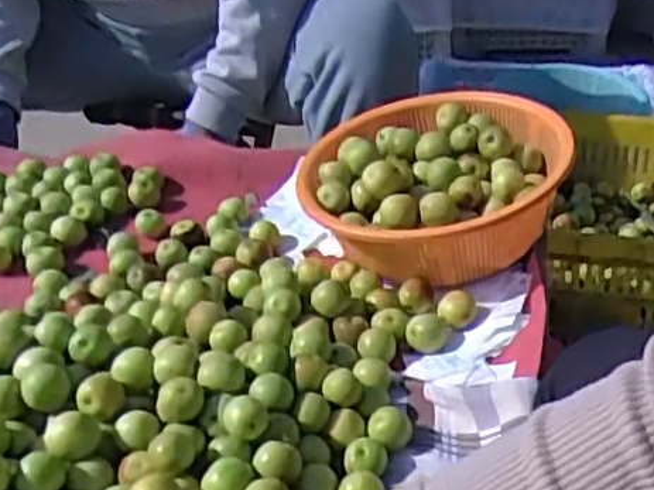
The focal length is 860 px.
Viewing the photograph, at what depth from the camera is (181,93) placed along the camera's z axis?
155.5 centimetres

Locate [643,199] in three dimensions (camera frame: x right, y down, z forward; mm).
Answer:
(503, -74, 1324)

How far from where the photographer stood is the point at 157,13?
1.468 metres

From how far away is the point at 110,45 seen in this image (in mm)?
1573

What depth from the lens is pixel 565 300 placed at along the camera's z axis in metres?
1.139

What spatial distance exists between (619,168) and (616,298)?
0.273 m

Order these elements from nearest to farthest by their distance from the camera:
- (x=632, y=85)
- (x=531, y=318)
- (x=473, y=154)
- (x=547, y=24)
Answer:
(x=531, y=318) < (x=473, y=154) < (x=632, y=85) < (x=547, y=24)

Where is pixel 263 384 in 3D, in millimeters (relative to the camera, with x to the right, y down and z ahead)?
(-46, 105, 652)

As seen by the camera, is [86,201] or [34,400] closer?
[34,400]

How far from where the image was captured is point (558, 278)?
113.5 centimetres

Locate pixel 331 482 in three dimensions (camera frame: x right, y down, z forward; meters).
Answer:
(0.003, 0.171, 0.619)

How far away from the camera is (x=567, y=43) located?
2.442m

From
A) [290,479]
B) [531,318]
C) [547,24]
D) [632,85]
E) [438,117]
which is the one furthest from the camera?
[547,24]

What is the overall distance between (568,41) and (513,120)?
1692 mm

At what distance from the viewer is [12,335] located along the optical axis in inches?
28.22

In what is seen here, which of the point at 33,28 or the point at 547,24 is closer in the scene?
the point at 33,28

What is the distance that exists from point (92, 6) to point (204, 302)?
94.7cm

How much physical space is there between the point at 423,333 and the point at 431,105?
0.309 meters

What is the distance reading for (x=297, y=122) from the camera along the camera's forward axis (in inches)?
56.63

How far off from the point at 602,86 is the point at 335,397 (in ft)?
3.458

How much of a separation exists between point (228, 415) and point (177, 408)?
0.037m

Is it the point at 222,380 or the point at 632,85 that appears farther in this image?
the point at 632,85

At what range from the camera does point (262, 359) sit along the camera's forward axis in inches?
26.74
